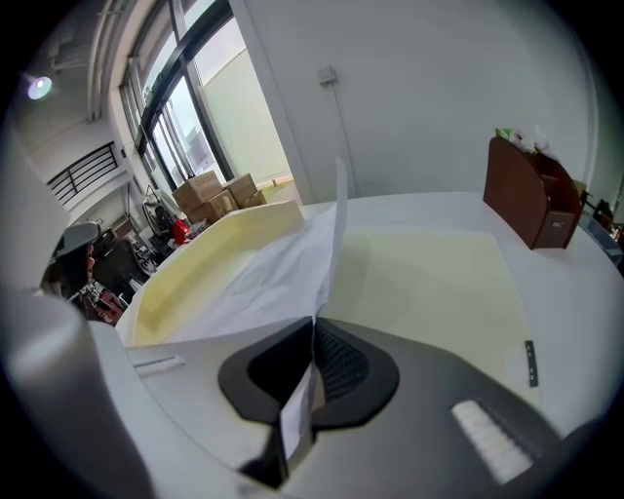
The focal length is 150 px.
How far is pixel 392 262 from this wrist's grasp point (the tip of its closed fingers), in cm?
11.8

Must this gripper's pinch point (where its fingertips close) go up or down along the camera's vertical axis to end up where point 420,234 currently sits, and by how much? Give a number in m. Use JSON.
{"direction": "up", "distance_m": 0.069}

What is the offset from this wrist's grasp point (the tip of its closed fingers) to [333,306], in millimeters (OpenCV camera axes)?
(27, 9, 39)

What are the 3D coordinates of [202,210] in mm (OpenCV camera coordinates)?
(-720, -231, 799)

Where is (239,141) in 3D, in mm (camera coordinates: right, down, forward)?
(-718, -995, 1145)

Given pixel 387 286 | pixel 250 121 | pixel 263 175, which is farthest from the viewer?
pixel 263 175

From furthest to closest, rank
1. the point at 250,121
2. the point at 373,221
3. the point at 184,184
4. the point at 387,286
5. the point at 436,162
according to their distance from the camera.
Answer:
the point at 250,121
the point at 184,184
the point at 436,162
the point at 373,221
the point at 387,286

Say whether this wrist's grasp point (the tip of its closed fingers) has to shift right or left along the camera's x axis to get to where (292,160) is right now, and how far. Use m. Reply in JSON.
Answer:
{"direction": "left", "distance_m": 0.130}

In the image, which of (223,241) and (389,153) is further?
(389,153)

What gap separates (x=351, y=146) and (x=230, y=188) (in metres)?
0.851

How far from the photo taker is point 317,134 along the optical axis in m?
0.686

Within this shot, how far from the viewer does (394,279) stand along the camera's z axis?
145 mm

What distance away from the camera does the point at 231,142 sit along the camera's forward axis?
3.853ft

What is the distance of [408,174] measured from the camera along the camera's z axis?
66.1cm

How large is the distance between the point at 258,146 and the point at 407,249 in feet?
4.729

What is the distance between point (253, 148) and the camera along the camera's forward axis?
45.30 inches

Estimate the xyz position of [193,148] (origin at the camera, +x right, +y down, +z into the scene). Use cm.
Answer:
(-146.6, -118.1, 128.8)

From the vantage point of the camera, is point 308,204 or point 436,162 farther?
point 308,204

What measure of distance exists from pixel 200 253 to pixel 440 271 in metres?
0.397

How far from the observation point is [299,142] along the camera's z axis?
74.2 cm

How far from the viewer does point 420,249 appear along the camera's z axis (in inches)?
6.27

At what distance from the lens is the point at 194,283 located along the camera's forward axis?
9.03 inches

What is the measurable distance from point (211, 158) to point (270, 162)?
32.58 inches

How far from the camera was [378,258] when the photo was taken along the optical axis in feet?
0.569

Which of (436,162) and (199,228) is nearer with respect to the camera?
(436,162)

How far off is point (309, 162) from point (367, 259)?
814mm

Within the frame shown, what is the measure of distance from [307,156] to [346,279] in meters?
0.840
